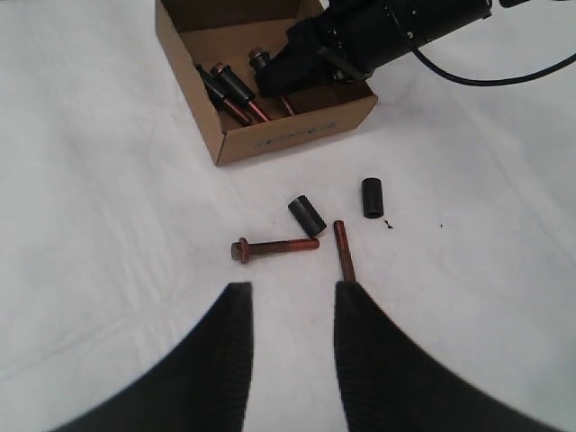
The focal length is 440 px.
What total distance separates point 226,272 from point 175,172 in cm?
9.2

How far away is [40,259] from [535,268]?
1.402ft

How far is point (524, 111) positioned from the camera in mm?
520

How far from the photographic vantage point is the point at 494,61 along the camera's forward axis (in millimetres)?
540

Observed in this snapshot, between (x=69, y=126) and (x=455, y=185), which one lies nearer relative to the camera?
(x=69, y=126)

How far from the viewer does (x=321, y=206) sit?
39.0 centimetres

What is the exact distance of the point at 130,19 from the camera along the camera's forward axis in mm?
411

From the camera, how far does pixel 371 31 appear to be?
0.31 meters

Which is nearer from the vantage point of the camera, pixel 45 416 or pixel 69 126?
pixel 45 416

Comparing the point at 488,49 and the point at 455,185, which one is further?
the point at 488,49

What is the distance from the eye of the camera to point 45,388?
28.4 centimetres

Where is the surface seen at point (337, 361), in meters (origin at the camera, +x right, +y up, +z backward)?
(0.012, -0.041, -0.112)

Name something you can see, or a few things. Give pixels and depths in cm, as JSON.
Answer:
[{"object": "loose bolt", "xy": [342, 246], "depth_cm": 37.1}, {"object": "white cloth", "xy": [109, 180], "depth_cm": 34.4}]

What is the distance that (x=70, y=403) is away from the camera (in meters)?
0.29

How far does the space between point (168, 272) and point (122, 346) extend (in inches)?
2.26

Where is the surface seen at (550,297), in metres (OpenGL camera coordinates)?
(0.247, -0.095, -0.423)

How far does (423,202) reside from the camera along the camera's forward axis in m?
0.42

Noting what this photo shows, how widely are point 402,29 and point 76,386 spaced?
0.32m
